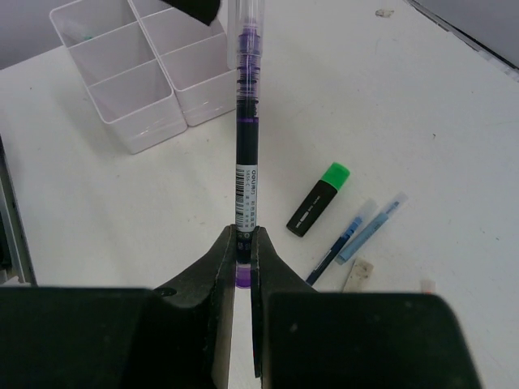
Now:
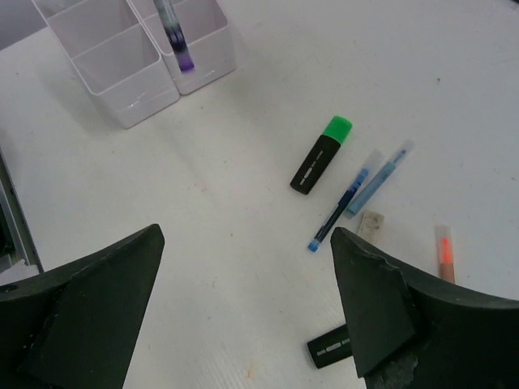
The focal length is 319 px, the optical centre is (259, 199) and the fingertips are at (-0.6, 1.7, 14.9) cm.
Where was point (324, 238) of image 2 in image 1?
[315, 282]
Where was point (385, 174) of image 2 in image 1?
[377, 224]
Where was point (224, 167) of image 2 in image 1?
[224, 202]
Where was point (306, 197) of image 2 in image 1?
[301, 239]
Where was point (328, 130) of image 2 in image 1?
[326, 175]
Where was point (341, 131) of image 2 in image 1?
[339, 178]
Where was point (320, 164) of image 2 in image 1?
[317, 208]
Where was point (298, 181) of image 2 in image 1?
[294, 223]
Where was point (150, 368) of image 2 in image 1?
out of view
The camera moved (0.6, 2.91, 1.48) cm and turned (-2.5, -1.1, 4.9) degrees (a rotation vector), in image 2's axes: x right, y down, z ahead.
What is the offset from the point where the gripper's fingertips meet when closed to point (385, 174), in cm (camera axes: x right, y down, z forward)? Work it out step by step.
Same point in image 1: (377, 224)
Lens distortion: small
Without the rotation = (377, 224) rotated by (2.5, 1.1, -4.9) degrees = (385, 200)
Parallax in y = 200 − 174 = 26 px
Pixels from centre = 200 − 199 = 1 px
Depth = (focal length × move down − pixels from centre × move ahead) / parallax = (319 × 2.91 − 1 × 1.48) / 26 = (928.29 − 1.48) / 26 = 926.81 / 26 = 35.6 cm
Right of the camera = (x − centre x) × depth / focal length = (385 − 259) × 35.6 / 319 = 14.1 cm
Down from the camera = (y − centre y) × depth / focal length = (174 − 199) × 35.6 / 319 = -2.8 cm
From the fingertips = (right, down, depth) − fingertips = (14.1, -2.8, 35.6) − (-0.6, 1.7, 14.9) = (14.7, -4.5, 20.7) cm
Between the fingers? no
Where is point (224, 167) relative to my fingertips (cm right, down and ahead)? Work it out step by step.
Same point in image 1: (224, 202)
Lens distortion: small
Without the rotation = (224, 202) rotated by (2.5, 1.1, -4.9) degrees = (230, 191)
Parallax in y = 191 − 167 = 24 px
Pixels from centre = 191 − 199 = -8 px
Depth = (focal length × move down − pixels from centre × move ahead) / parallax = (319 × 2.91 − (-8) × 1.48) / 24 = (928.29 − (-11.84)) / 24 = 940.13 / 24 = 39.2 cm
Right of the camera = (x − centre x) × depth / focal length = (224 − 259) × 39.2 / 319 = -4.3 cm
Down from the camera = (y − centre y) × depth / focal length = (167 − 199) × 39.2 / 319 = -3.9 cm
From the fingertips = (right, down, depth) − fingertips = (-4.3, -3.9, 39.2) − (-0.6, 1.7, 14.9) = (-3.7, -5.6, 24.3) cm
Between the fingers? no
